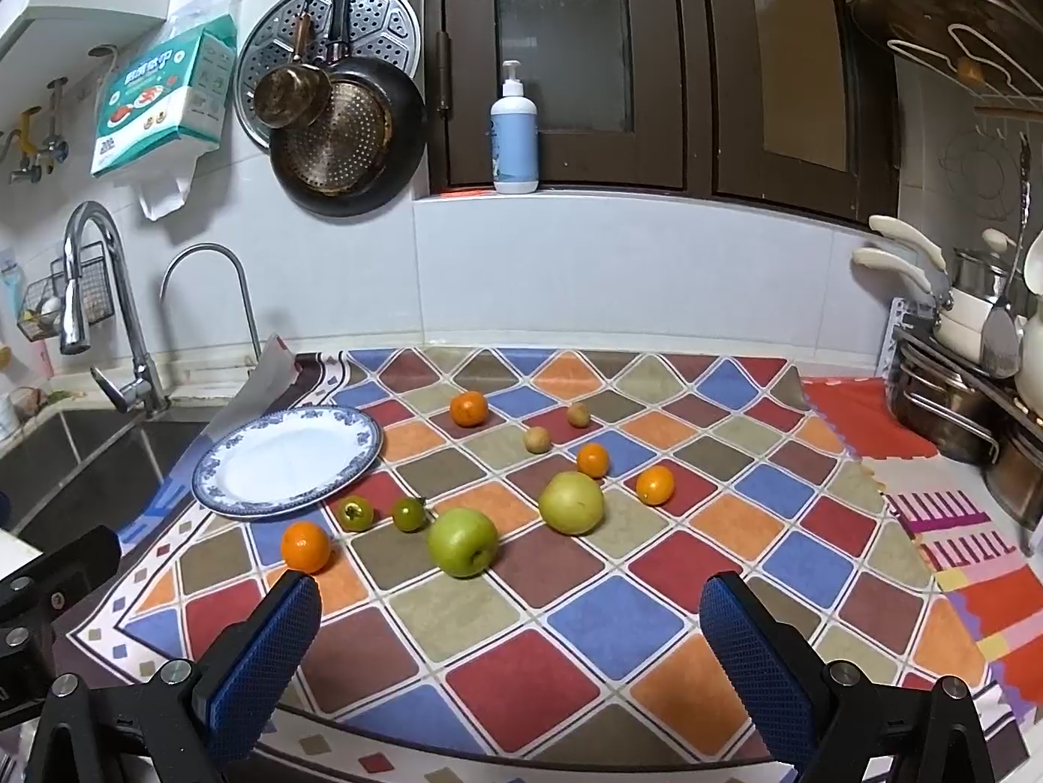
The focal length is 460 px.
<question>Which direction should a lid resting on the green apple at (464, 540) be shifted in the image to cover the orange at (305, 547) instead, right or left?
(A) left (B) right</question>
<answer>(A) left</answer>
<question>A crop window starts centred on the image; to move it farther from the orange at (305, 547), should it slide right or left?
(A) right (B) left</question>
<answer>(A) right</answer>
